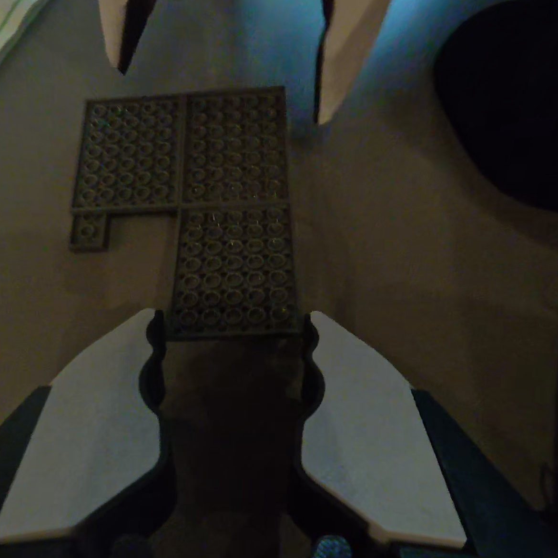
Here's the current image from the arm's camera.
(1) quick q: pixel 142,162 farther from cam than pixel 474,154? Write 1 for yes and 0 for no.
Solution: 0
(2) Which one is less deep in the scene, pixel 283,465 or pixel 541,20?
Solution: pixel 283,465
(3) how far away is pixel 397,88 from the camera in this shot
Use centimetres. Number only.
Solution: 23.2
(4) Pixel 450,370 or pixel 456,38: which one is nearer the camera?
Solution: pixel 450,370
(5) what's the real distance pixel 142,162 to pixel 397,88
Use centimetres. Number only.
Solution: 14.2
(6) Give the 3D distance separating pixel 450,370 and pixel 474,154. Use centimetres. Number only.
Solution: 11.2
